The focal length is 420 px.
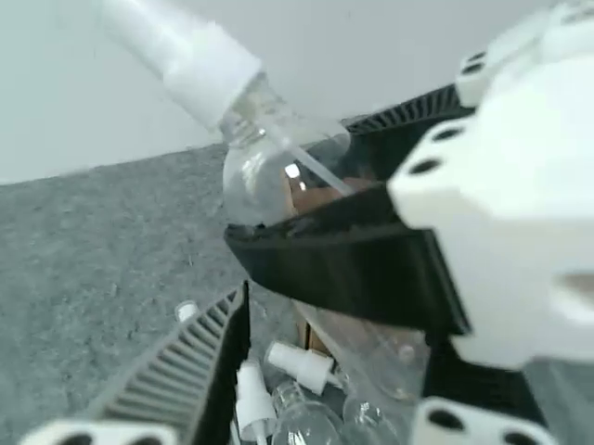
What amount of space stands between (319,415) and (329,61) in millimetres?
388

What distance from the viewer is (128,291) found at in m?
0.327

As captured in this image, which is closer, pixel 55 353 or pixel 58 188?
pixel 55 353

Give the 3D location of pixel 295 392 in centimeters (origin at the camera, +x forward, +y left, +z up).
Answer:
(26.5, 0.0, -10.6)

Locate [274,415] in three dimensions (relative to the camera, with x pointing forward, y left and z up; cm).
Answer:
(24.0, 1.2, -11.0)

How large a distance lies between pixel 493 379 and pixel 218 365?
0.056 metres

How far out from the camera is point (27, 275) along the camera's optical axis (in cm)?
33.8

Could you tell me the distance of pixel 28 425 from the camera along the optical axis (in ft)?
0.817

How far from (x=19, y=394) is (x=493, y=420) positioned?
0.294 m

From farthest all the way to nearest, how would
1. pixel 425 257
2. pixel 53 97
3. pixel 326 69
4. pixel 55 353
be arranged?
pixel 326 69 → pixel 53 97 → pixel 55 353 → pixel 425 257

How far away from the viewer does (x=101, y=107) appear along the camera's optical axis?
42.4 centimetres

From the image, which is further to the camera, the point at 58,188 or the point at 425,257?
the point at 58,188

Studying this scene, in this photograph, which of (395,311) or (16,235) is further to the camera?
(16,235)

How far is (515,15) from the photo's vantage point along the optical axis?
0.550m

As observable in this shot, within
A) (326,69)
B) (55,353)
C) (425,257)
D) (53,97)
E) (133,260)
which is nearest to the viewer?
(425,257)

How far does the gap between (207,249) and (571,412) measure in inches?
11.18

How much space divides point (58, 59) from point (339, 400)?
37.7cm

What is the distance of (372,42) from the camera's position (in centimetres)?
49.9

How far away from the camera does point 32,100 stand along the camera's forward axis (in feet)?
1.299

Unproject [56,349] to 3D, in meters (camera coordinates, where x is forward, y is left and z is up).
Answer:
(0.288, 0.164, -0.086)

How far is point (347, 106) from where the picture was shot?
0.539 metres

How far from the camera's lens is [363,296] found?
0.083 m

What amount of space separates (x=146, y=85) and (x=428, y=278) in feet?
1.395
